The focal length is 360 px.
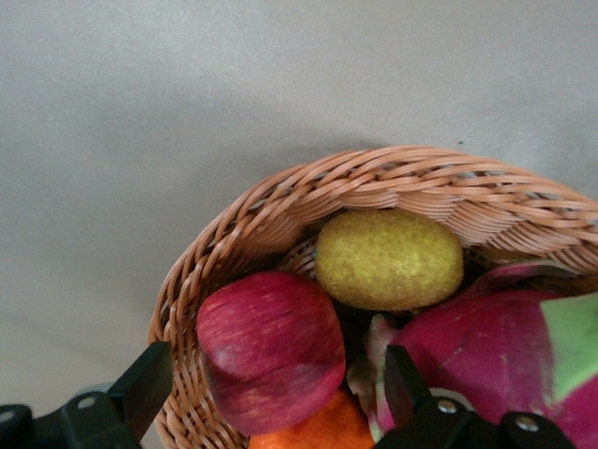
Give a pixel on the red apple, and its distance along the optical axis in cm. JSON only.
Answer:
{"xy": [272, 351], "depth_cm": 14.6}

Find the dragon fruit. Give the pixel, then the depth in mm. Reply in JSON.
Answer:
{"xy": [486, 355], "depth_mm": 126}

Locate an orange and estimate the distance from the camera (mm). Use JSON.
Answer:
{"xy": [304, 433], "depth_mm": 173}

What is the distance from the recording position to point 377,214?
0.159 m

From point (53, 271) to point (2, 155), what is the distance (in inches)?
3.35

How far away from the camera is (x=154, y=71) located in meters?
0.215

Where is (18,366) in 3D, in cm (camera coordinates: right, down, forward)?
(-22.2, 10.8, 28.2)

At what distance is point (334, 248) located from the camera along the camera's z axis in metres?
0.159

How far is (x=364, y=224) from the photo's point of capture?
0.156 meters

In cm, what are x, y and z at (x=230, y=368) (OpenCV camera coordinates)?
(-2.9, 5.6, 14.5)

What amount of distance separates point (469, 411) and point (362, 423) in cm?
9.7

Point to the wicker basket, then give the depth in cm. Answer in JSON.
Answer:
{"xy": [281, 196], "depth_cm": 15.4}

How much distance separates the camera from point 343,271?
156 millimetres

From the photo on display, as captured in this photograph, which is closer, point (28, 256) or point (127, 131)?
point (127, 131)

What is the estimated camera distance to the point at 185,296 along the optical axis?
0.170 metres

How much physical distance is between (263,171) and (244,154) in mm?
15

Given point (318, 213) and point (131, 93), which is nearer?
point (318, 213)

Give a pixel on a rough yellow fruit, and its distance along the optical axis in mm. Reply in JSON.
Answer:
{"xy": [390, 259], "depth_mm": 149}

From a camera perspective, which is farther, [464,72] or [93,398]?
[464,72]

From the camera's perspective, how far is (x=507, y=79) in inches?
7.37

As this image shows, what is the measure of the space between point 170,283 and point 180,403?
0.072 metres

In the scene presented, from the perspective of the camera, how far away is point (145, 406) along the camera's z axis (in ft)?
0.409
